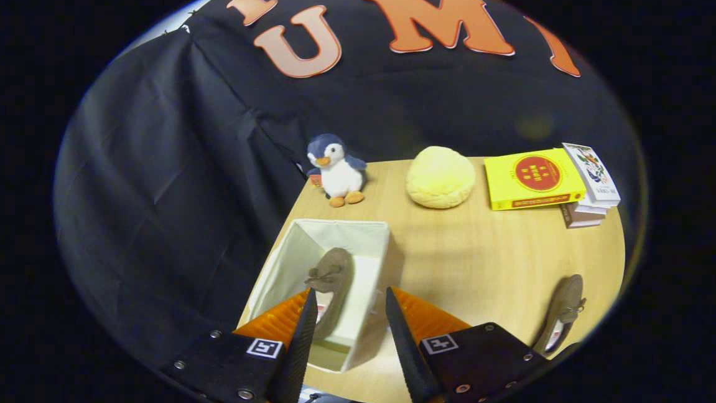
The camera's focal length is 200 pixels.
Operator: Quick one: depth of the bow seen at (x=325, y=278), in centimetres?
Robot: around 39.0 centimetres
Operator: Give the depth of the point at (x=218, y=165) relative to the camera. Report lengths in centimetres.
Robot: around 73.1 centimetres
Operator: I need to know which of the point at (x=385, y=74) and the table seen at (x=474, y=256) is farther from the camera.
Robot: the point at (x=385, y=74)
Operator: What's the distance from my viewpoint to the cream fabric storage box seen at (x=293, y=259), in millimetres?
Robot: around 364 millimetres
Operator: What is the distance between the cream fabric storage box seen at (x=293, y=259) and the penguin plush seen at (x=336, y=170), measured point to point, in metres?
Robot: around 0.286 metres
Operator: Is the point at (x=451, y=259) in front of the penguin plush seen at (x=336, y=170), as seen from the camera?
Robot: yes
